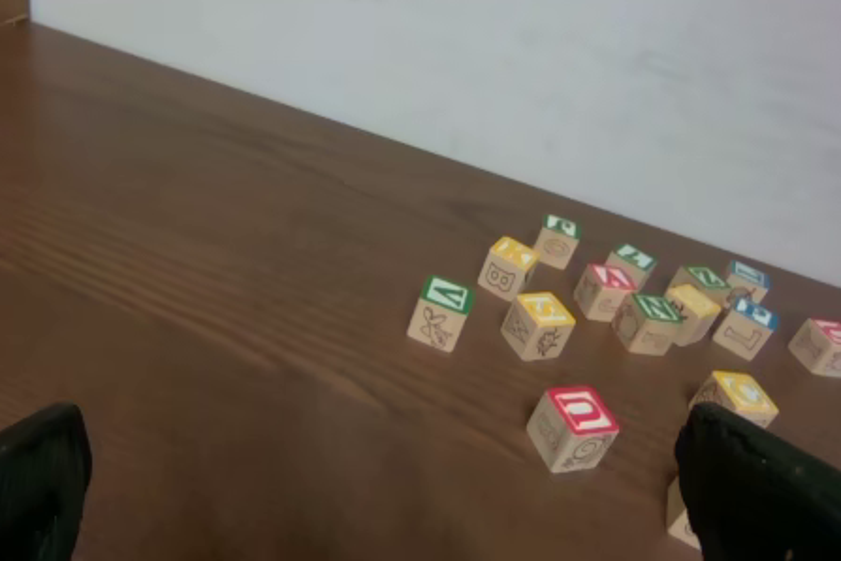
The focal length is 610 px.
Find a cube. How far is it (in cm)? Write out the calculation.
Position in the image: (572, 430)
Edges: (546, 391), (595, 465)
Apparent span = √((595 − 546)² + (465 − 391)²) = 89 px
True span ≈ 4.6 cm
Distance = focal length × true span ÷ apparent span = 610 × 4.6 ÷ 89 = 31.5 cm
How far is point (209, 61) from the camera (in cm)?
64.4
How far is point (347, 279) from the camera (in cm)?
41.0
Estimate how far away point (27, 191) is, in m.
0.406
